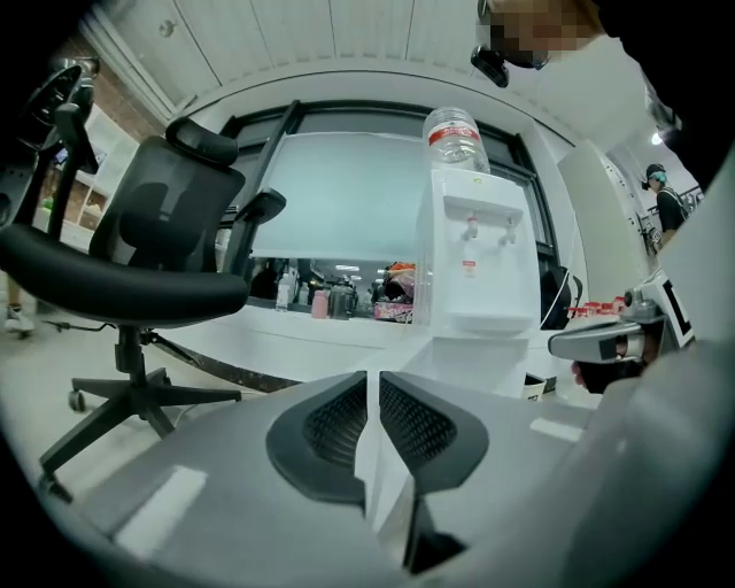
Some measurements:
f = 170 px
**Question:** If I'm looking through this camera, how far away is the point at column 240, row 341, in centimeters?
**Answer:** around 68.1 centimeters

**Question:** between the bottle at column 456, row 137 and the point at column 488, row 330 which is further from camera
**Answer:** the bottle at column 456, row 137

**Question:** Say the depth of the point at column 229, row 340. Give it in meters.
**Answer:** around 0.681 meters

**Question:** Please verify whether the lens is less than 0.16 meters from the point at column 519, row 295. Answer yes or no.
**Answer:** no

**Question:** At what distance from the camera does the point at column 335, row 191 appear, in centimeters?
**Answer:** around 115.0 centimeters

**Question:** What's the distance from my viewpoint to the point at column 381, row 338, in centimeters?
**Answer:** around 69.2 centimeters

